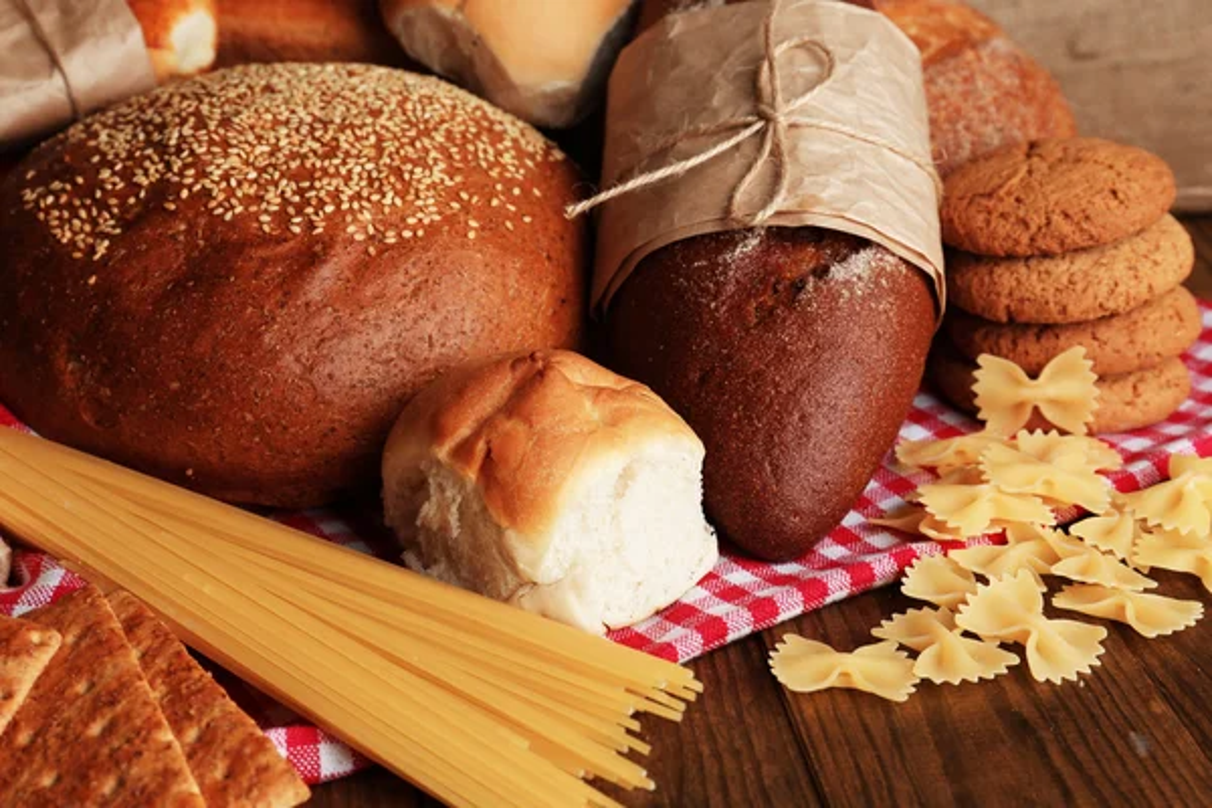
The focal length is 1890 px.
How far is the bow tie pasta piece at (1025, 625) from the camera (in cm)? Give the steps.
Endpoints: (977, 585), (1091, 669)
Real size ~ 3.7 cm
Size in pixels = sqrt((1091 - 977)**2 + (669 - 585)**2) = 142 px
Depth = focal length * real size / size in pixels = 1890 * 3.7 / 142 = 49.2 cm
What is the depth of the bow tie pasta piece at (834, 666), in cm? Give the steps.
Endpoints: (768, 663), (918, 677)
Real size ~ 3.8 cm
Size in pixels = sqrt((918 - 768)**2 + (677 - 663)**2) = 151 px
Depth = focal length * real size / size in pixels = 1890 * 3.8 / 151 = 47.6 cm
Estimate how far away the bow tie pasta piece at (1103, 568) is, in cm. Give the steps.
Endpoints: (1051, 566), (1157, 584)
Real size ~ 2.9 cm
Size in pixels = sqrt((1157 - 1051)**2 + (584 - 566)**2) = 108 px
Depth = focal length * real size / size in pixels = 1890 * 2.9 / 108 = 50.8 cm
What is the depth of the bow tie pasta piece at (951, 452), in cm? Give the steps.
Endpoints: (894, 454), (1007, 439)
Real size ~ 3.4 cm
Size in pixels = sqrt((1007 - 894)**2 + (454 - 439)**2) = 114 px
Depth = focal length * real size / size in pixels = 1890 * 3.4 / 114 = 56.4 cm
